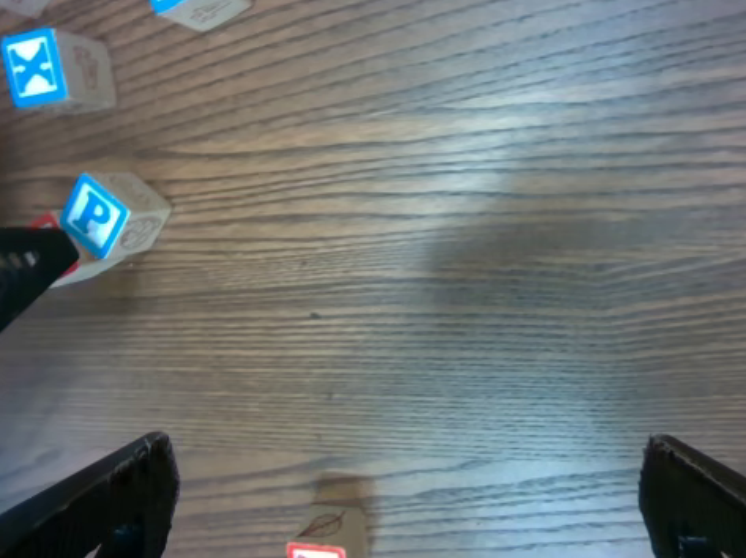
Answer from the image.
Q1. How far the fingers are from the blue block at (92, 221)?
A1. 20.5 cm

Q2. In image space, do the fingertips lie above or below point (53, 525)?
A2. above

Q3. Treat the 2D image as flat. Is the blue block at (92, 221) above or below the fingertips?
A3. above

